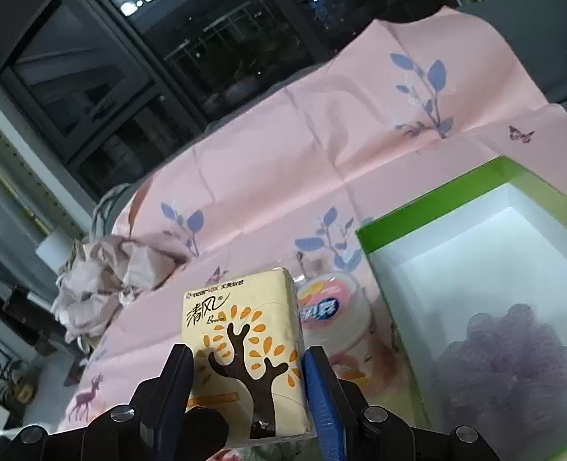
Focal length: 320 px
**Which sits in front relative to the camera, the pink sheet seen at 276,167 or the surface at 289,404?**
The surface at 289,404

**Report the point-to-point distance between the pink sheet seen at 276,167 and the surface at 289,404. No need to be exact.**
56 cm

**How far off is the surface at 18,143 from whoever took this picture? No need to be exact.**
108 cm

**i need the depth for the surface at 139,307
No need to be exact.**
64 cm

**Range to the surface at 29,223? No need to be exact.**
115 cm

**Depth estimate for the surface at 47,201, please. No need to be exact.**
120 cm

